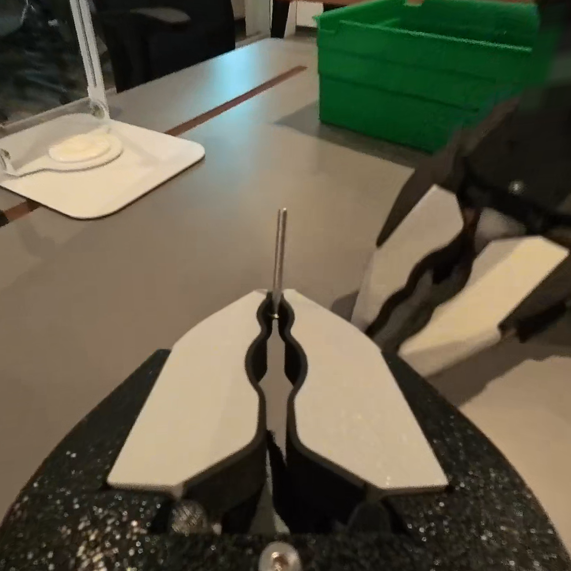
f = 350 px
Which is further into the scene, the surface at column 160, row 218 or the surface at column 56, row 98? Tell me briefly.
the surface at column 56, row 98
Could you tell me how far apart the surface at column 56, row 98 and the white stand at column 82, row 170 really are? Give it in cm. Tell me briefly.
About 275.6 cm.
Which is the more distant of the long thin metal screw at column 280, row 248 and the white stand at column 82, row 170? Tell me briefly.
My answer is the white stand.
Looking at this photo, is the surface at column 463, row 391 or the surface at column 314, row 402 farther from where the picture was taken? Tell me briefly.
The farther one is the surface at column 463, row 391.
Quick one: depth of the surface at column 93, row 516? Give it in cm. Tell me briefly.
I'd estimate 5.4 cm.
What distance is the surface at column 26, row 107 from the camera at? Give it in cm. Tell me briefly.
234.9 cm.
